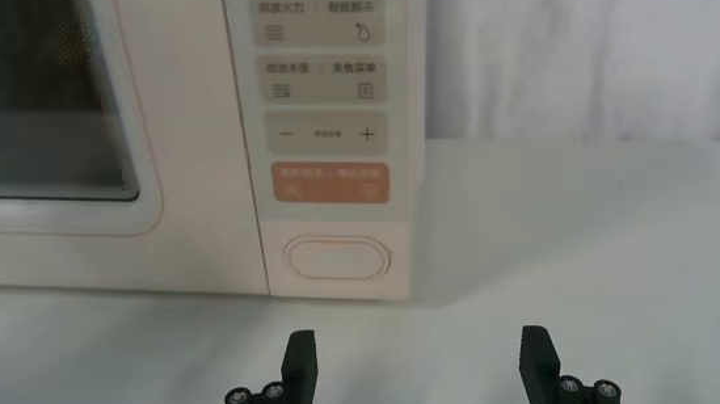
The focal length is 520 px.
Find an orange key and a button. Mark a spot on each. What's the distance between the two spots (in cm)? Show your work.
Orange key: pixel (331, 181), depth ≈ 25.5 cm
Button: pixel (336, 259), depth ≈ 27.7 cm
Difference across the image ≈ 4.2 cm
Depth difference = 27.7 − 25.5 = 2.2 cm
Distance = √(difference across the image² + depth difference²) = √(4.2² + 2.2²) = 4.7 cm
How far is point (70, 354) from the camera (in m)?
0.272
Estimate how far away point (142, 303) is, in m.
0.307
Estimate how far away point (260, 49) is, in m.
0.228
